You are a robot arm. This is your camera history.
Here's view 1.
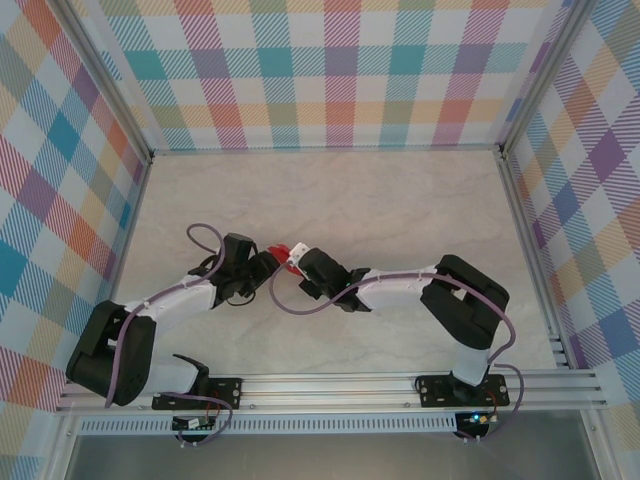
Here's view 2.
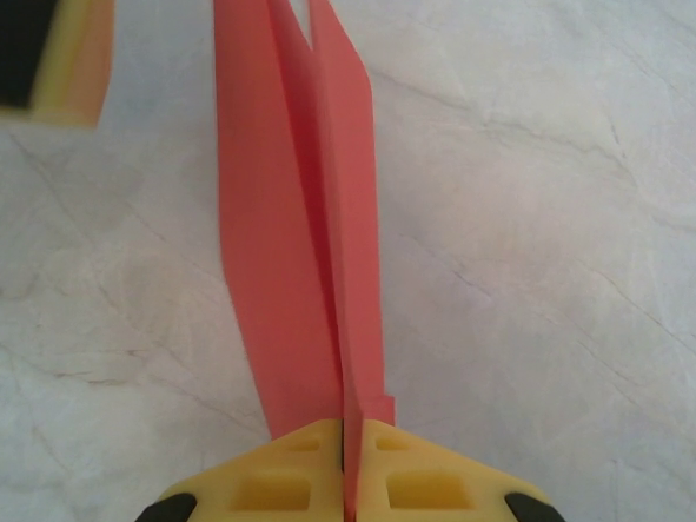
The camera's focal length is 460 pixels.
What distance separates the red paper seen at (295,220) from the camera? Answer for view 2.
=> 15.1cm
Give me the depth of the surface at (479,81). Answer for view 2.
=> 20.2cm
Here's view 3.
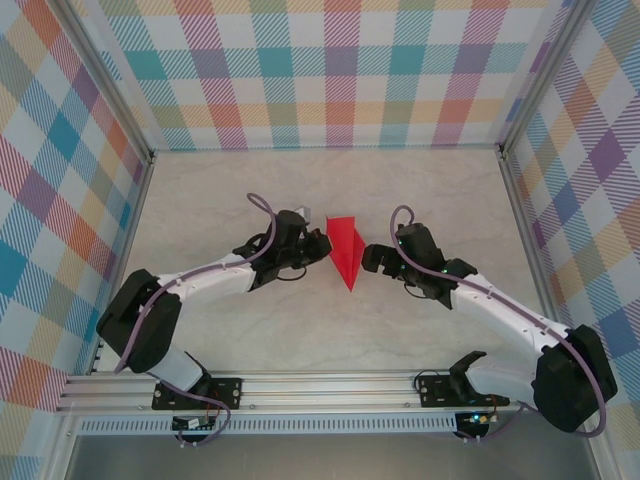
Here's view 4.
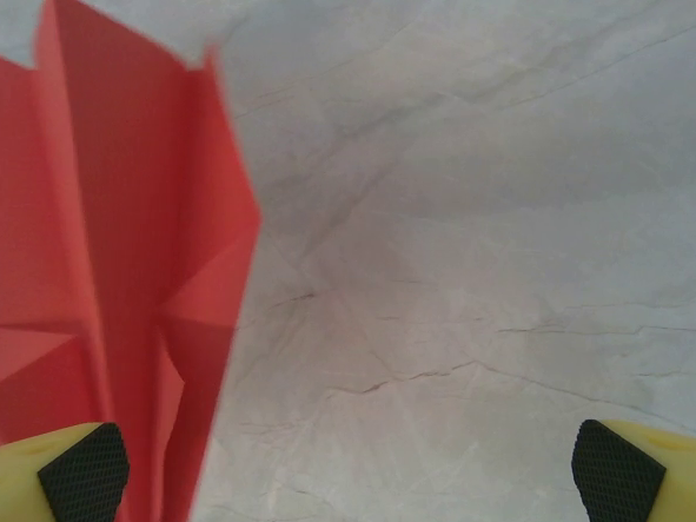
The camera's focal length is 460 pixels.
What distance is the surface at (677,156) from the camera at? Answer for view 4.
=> 17.3cm
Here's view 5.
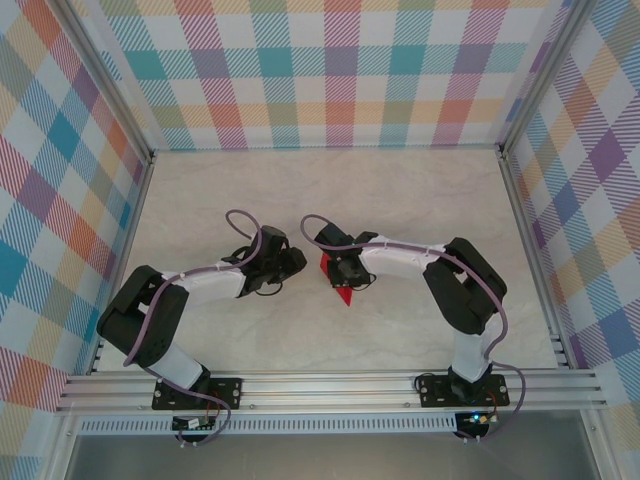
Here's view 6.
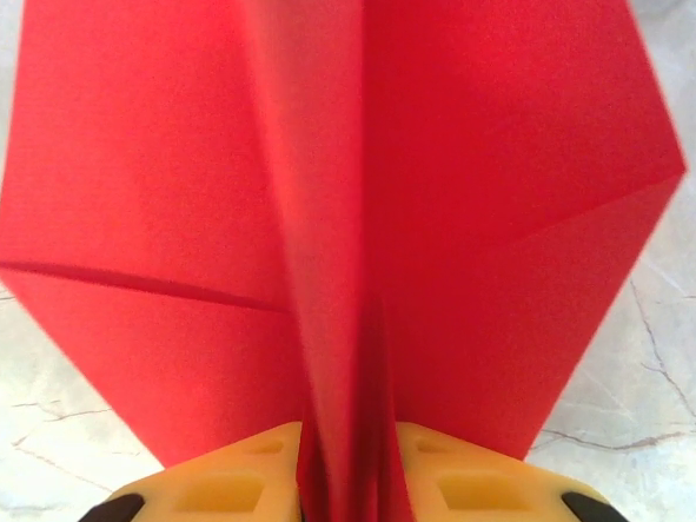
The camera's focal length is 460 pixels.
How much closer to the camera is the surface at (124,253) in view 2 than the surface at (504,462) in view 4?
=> 4.2cm
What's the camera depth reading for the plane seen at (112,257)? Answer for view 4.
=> 15.2cm
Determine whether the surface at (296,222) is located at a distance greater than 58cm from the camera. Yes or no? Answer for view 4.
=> no
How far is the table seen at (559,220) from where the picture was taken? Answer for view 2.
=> 18.7cm
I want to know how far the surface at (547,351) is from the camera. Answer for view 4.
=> 18.1cm
